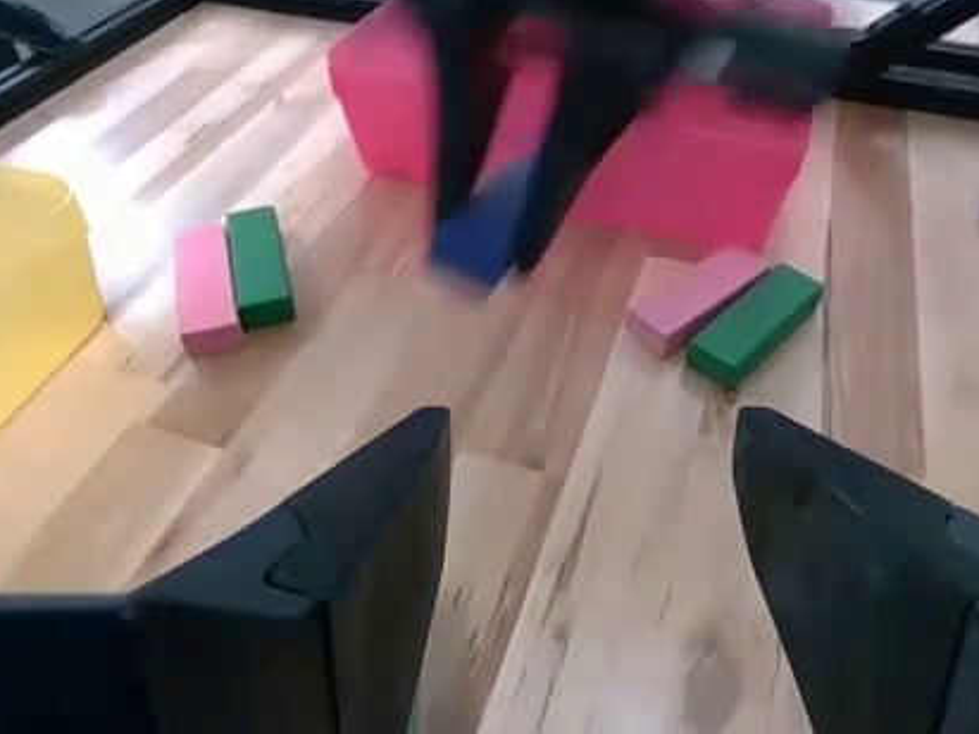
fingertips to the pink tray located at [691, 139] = 11 in
